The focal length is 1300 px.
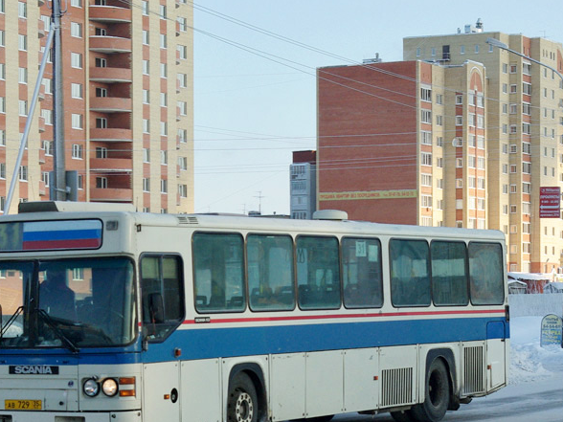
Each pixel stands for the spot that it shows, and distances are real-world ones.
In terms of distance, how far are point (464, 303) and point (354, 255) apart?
11.0 feet

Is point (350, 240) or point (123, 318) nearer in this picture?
point (123, 318)

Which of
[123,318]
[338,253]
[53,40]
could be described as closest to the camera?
[123,318]

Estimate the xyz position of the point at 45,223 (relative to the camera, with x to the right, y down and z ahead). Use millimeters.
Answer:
(-2659, 137, 14547)

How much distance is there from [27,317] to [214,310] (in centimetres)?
223

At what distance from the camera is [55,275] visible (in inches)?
567

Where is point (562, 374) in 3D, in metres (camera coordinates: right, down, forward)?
(6.74, 3.94, 31.68)

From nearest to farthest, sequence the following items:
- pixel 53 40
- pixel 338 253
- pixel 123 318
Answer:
pixel 123 318
pixel 338 253
pixel 53 40

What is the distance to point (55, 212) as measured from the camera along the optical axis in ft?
48.3

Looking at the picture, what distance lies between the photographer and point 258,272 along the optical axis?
1613 cm

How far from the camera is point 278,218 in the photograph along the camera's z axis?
1692cm

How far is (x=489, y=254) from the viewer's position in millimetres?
21632

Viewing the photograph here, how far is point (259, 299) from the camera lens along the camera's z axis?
1607 cm

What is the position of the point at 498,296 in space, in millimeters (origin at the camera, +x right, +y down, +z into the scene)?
(3565, 1409, 21692)

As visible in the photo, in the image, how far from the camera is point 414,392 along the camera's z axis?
764 inches

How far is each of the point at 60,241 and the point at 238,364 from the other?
9.02 feet

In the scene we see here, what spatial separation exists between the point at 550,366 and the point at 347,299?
18.9 metres

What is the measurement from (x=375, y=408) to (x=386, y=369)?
0.60m

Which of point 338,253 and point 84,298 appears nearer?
point 84,298

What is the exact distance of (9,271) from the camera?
14673 mm

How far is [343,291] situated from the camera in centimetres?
1782

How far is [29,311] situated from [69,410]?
49.1 inches

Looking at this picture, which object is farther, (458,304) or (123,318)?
(458,304)
